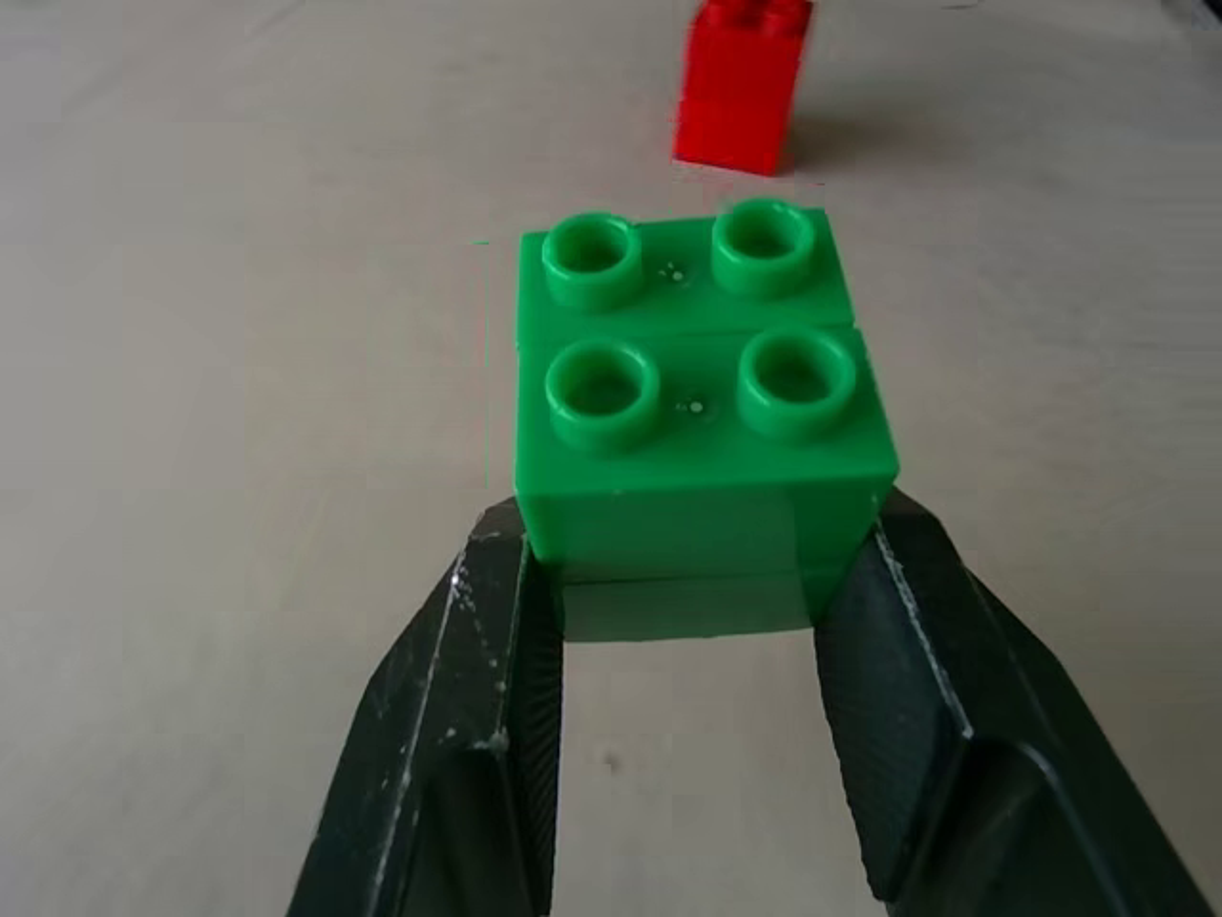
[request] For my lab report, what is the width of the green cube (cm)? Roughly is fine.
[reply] 3 centimetres
